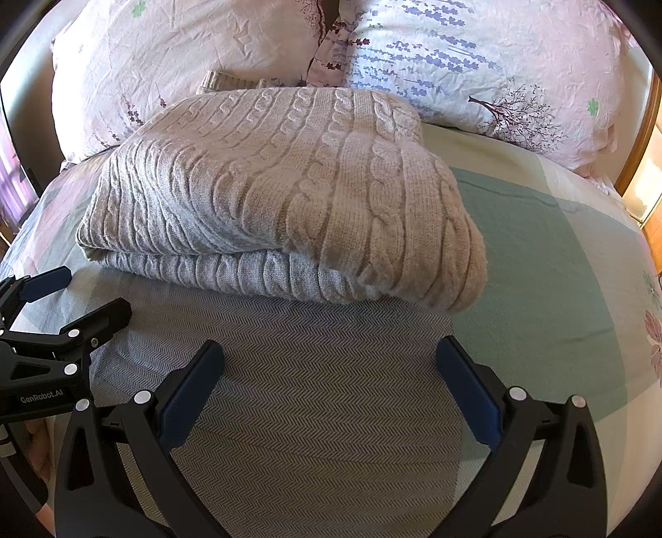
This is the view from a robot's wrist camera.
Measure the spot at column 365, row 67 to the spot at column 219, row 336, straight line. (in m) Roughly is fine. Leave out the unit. 0.29
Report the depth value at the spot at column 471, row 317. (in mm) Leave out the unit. 137
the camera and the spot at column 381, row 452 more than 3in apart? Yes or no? yes
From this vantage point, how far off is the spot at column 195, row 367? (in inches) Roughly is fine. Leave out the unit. 3
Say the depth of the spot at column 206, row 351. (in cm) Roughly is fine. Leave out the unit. 10
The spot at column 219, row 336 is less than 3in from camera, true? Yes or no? no
